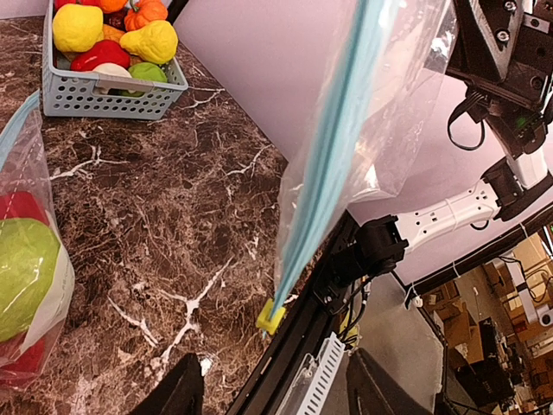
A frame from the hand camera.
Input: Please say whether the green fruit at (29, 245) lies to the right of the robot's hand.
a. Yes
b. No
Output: b
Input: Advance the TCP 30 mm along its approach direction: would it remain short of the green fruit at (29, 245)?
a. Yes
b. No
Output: a
